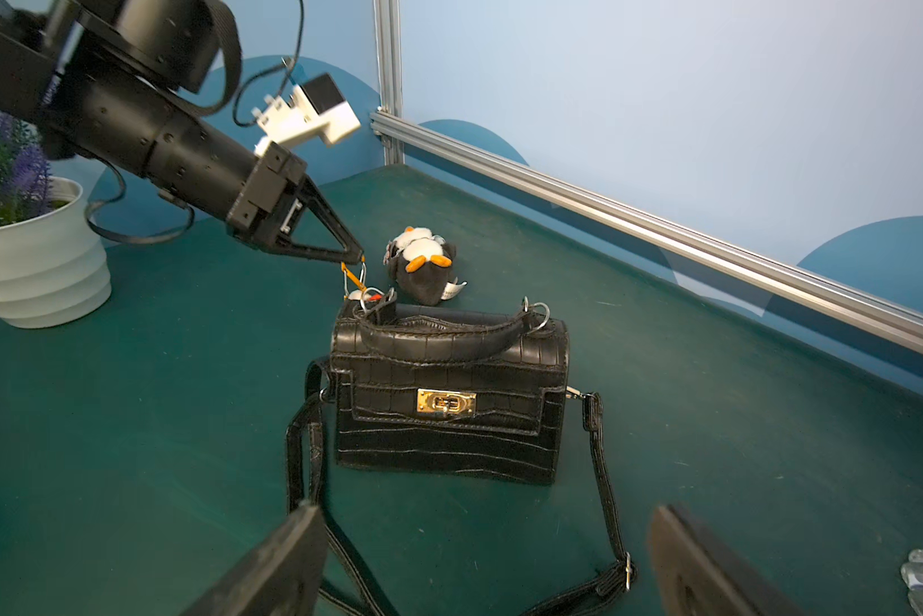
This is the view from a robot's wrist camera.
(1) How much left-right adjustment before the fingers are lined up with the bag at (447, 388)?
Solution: Lining my fingers up with the bag at (447, 388) takes a sideways move of 1.0 inches left.
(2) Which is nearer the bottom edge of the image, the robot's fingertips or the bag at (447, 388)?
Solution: The robot's fingertips are closer to the bottom edge than the bag at (447, 388).
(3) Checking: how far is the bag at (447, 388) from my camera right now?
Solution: Seen from the camera, the bag at (447, 388) lies at a depth of 11.3 inches.
